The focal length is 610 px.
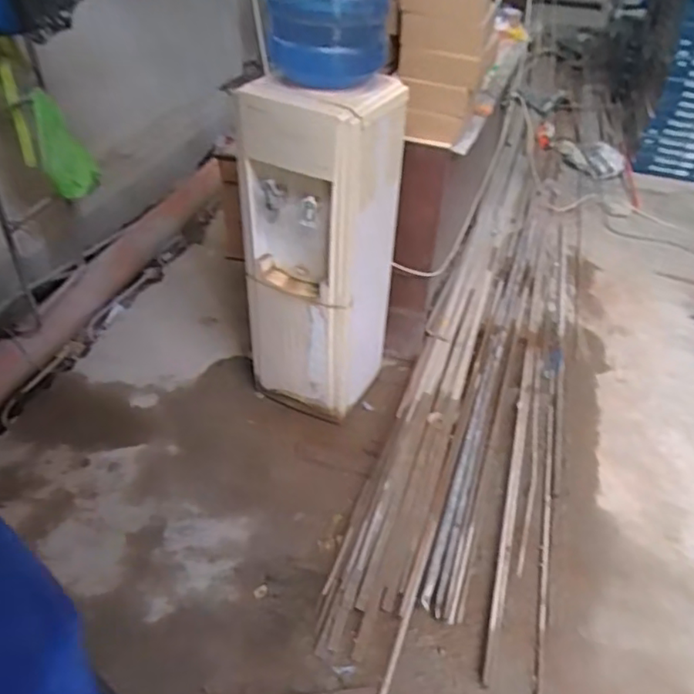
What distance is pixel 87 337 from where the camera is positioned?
2290mm

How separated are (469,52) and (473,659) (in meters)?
1.471

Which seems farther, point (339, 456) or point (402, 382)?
point (402, 382)

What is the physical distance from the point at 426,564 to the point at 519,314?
119.6cm

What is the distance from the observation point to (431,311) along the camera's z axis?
2250mm

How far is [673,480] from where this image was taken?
5.749 feet

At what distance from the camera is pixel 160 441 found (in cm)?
182.0

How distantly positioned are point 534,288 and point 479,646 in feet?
5.136

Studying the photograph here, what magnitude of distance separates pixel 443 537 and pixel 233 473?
0.610 metres

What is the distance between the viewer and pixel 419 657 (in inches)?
52.89

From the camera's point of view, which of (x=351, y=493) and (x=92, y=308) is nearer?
(x=351, y=493)

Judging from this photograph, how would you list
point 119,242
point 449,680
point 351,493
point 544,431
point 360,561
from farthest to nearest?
point 119,242
point 544,431
point 351,493
point 360,561
point 449,680

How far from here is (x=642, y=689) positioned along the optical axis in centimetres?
129.3

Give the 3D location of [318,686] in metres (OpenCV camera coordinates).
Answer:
(-0.062, 0.730, 1.281)

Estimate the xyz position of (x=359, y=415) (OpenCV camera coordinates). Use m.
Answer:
(0.042, 0.217, 1.917)

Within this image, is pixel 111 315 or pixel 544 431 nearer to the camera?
pixel 544 431

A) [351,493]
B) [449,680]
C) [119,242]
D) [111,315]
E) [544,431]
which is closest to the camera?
[449,680]

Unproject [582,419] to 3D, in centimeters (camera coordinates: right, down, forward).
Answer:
(77.0, 23.9, 195.2)

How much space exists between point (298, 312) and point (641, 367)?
1302 millimetres

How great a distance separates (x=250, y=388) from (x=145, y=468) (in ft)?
1.381

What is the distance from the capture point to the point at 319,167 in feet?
4.627

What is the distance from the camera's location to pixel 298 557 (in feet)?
5.048

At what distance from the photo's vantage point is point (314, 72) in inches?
53.97
